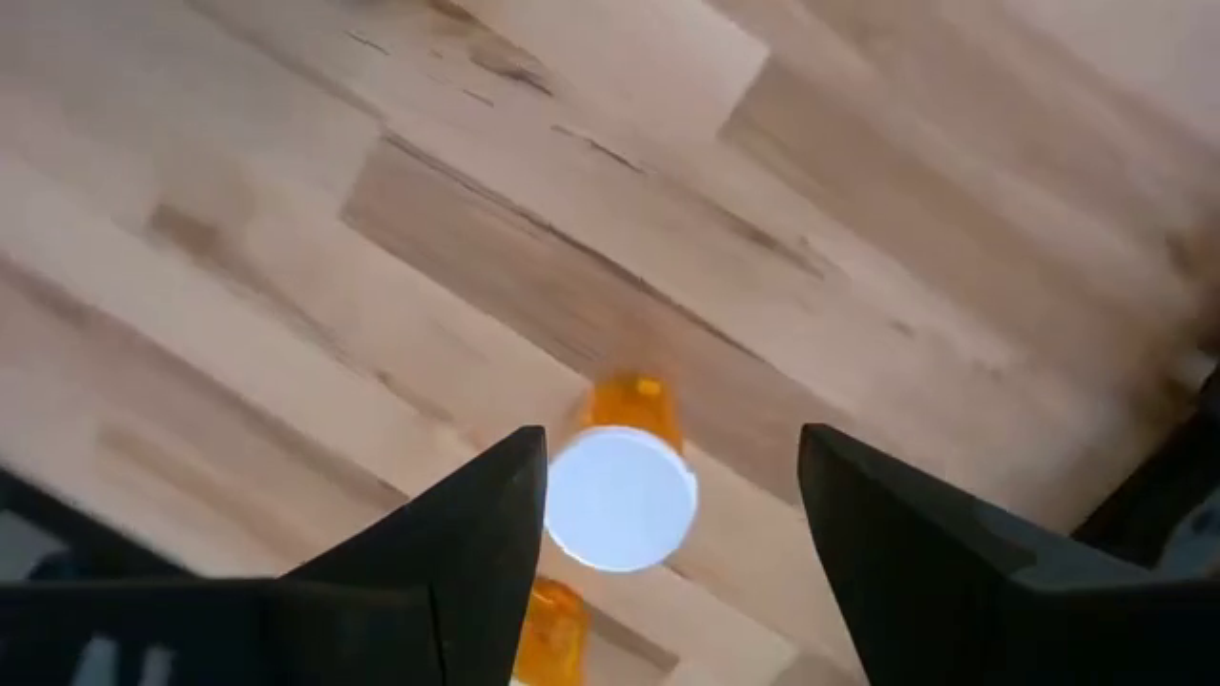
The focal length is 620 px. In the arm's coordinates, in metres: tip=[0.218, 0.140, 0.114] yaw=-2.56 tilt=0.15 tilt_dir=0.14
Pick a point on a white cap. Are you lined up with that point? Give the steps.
White cap: at (620, 479)
Going straight down, the gripper lands at: (701, 295)
Offset right in the image ≈ -0.021 m
Offset up in the image ≈ -0.040 m
Image right, in the arm's axes = (cos(yaw), sin(yaw)) = (cos(-2.56), sin(-2.56)) = (-0.836, -0.549)
Image up, in the arm's axes = (-sin(yaw), cos(yaw)) = (0.549, -0.836)
Move = offset right × image right + offset up × image up = -0.021 × (-0.836, -0.549) + (-0.040) × (0.549, -0.836) = (-0.004, 0.045) m
Goal = tip + move = (0.218, 0.140) + (-0.004, 0.045) = (0.214, 0.185) m
Distance to move = √((-0.004)² + 0.045²) = 0.045 m
Lined up (within 0.02 m)? 0.045 ≥ 0.02, so no
